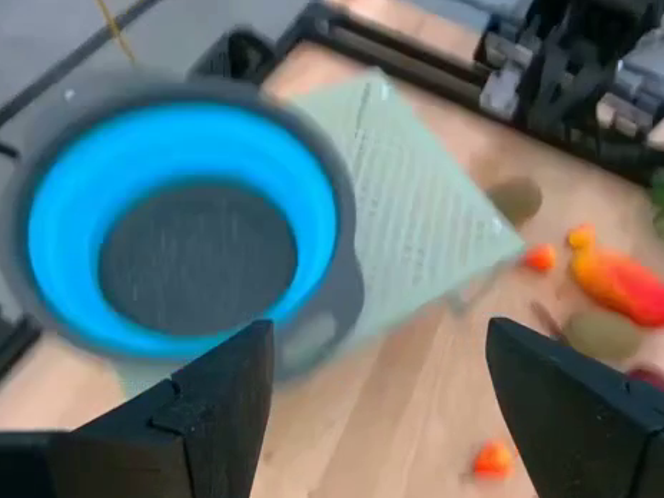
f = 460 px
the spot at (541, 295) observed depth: 21.3 inches
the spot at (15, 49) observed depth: 71.7 inches
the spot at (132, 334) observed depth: 10.6 inches
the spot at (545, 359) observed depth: 3.2 inches
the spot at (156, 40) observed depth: 76.0 inches
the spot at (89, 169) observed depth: 12.2 inches
